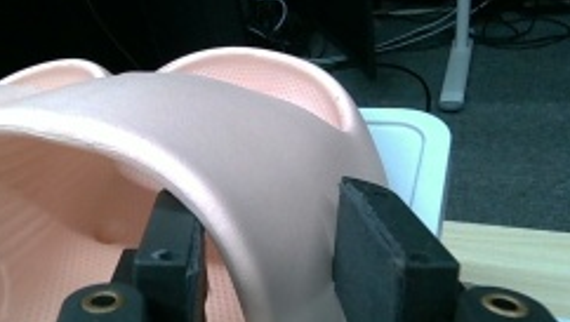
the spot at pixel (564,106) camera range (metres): 1.566
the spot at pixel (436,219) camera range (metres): 0.170
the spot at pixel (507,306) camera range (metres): 0.072
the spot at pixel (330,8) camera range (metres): 1.778
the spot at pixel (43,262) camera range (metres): 0.167
